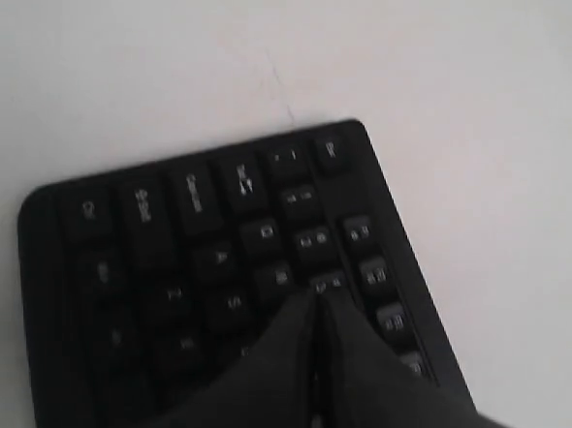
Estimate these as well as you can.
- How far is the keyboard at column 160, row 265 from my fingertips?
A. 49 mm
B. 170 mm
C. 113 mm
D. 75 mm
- D
